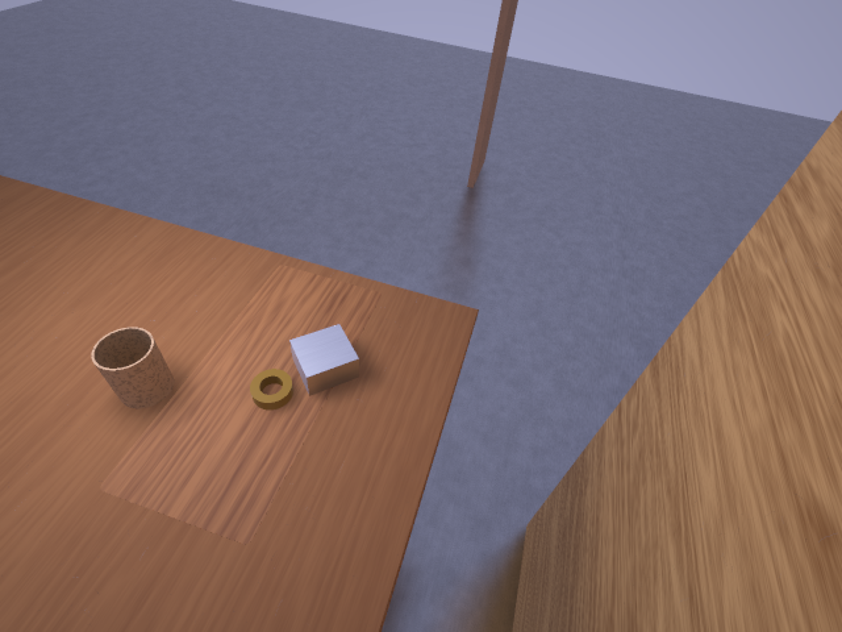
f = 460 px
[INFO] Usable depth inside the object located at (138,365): 8.7 centimeters
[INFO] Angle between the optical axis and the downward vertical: 43 degrees
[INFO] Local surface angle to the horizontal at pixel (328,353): 0 degrees
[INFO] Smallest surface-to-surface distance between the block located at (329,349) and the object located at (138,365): 16.8 centimeters
